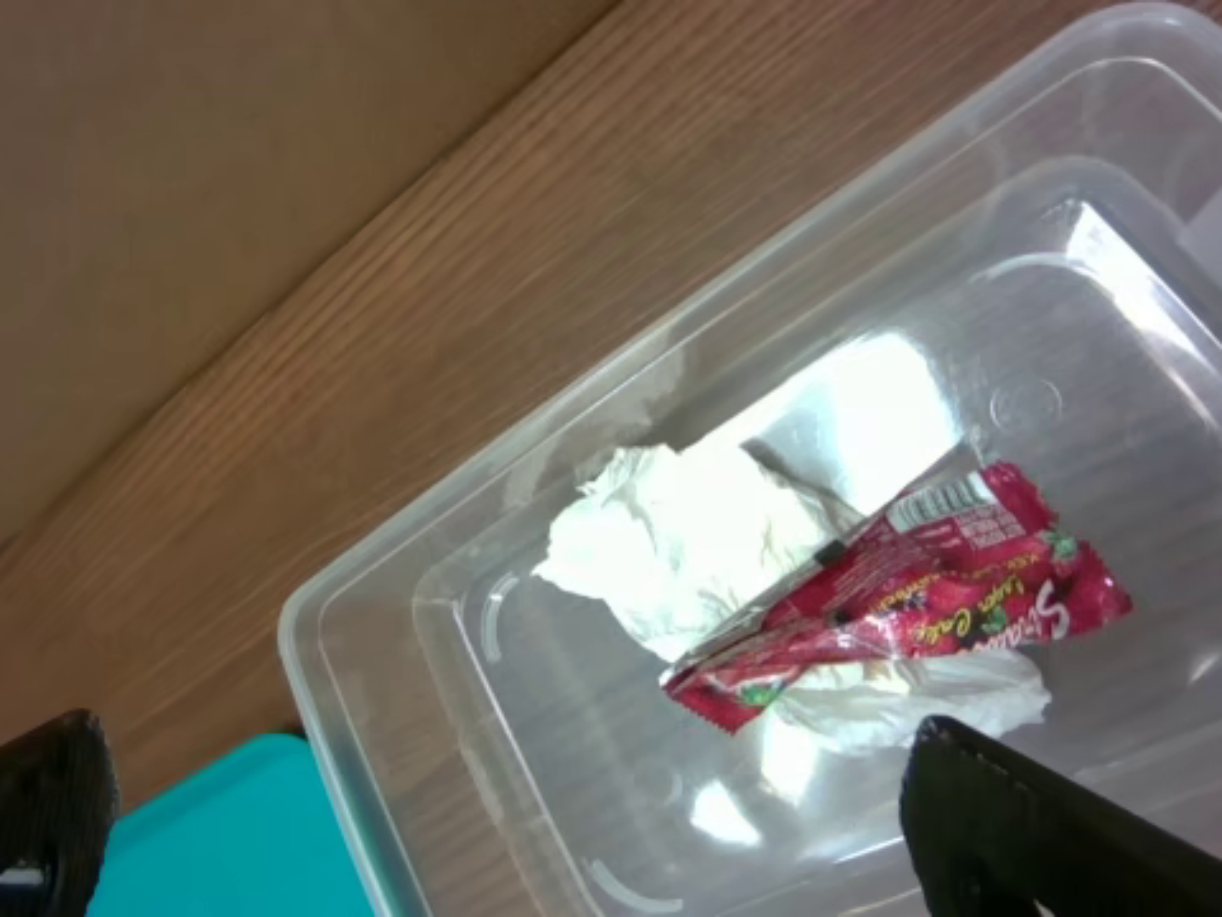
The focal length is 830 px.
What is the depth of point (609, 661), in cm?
34.6
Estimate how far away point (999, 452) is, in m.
0.283
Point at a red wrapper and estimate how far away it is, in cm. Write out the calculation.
Position in the image: (961, 576)
Opposite edges: (707, 640), (1073, 539)
Size in the image = √((1073 - 707)² + (640 - 539)²) = 380 px
True size ≈ 11.5 cm
Distance from the camera = focal length · true size / size in the image = 830 · 11.5 / 380 = 25.1 cm
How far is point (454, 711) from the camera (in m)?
0.373
